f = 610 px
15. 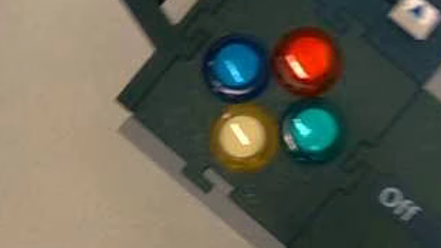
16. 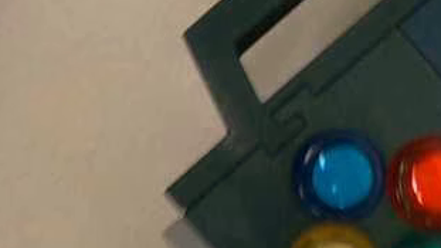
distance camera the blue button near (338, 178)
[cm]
Approximately 20.2 cm.

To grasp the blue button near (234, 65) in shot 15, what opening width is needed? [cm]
Approximately 2.9 cm.

